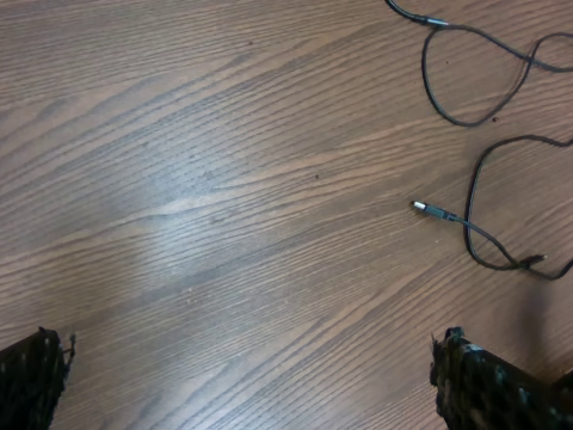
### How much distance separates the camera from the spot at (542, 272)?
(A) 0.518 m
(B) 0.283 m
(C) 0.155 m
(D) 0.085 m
(A)

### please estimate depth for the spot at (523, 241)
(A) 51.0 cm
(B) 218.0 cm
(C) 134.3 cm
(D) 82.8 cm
(A)

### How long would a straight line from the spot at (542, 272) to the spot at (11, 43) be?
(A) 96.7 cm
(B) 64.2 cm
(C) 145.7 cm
(B)

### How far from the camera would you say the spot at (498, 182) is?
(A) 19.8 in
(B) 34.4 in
(A)

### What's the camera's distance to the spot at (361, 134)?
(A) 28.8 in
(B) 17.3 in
(B)

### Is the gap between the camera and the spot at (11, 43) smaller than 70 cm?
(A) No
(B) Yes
(B)

